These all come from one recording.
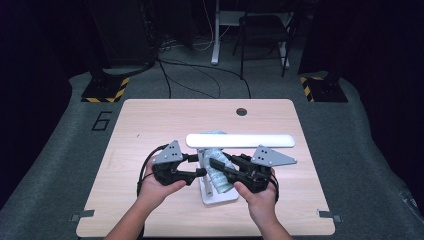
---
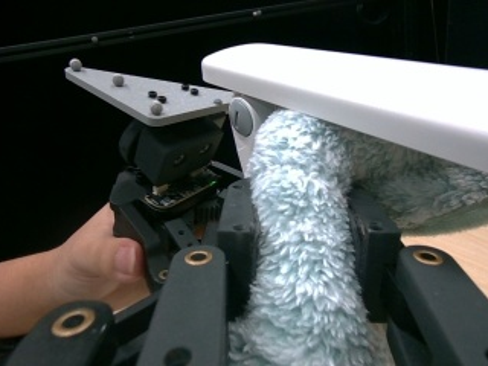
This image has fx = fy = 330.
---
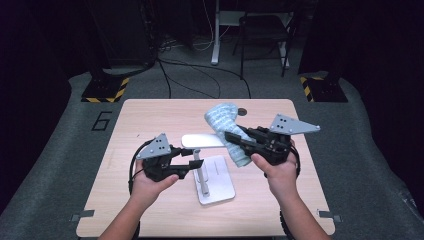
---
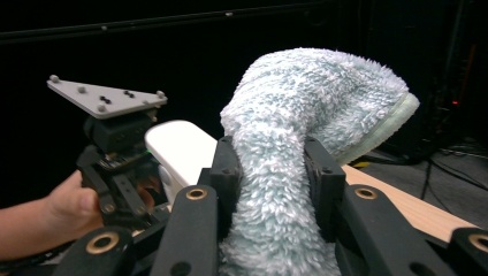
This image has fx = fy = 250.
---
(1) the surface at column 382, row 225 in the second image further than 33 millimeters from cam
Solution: yep
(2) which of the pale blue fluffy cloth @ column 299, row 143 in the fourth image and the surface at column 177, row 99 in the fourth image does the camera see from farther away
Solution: the surface at column 177, row 99 in the fourth image
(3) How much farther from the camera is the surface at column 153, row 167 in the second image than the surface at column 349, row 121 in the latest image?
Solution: 73 millimeters
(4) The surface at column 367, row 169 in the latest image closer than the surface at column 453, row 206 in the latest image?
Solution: nope
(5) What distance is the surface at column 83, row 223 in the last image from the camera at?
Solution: about 229 millimeters
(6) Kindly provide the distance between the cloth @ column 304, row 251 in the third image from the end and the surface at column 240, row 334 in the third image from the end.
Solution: about 24 millimeters
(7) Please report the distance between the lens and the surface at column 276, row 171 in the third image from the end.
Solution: about 86 millimeters
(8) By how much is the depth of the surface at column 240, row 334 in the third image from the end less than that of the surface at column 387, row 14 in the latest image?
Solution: 1329 millimeters
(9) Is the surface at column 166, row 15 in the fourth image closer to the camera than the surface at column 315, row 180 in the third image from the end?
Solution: nope
